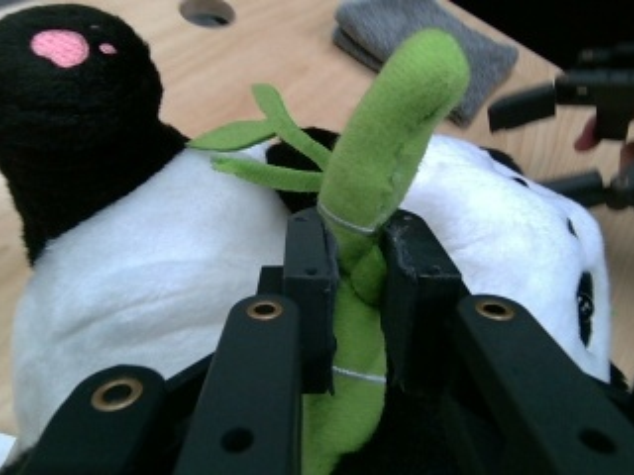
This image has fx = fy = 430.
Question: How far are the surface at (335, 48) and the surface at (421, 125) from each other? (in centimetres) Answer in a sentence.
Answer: The vector from the surface at (335, 48) to the surface at (421, 125) has a length of 34 centimetres.

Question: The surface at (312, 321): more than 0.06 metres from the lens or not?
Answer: Yes.

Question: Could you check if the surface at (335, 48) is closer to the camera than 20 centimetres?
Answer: No.

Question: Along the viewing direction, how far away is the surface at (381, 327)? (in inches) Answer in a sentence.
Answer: The camera is separated from the surface at (381, 327) by 4 inches.

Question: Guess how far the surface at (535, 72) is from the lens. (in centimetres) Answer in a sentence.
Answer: The surface at (535, 72) lies at roughly 45 centimetres from the camera.

